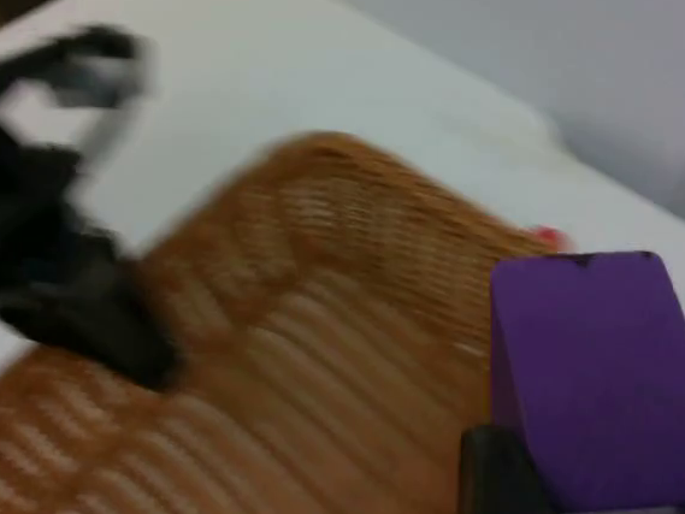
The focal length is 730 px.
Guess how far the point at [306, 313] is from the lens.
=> 53.2 cm
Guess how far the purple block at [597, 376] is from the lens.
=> 11.2 cm
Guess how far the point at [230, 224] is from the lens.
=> 47.5 cm
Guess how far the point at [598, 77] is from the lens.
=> 60.6 cm
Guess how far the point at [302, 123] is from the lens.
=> 67.1 cm
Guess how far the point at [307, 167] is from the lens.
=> 48.2 cm
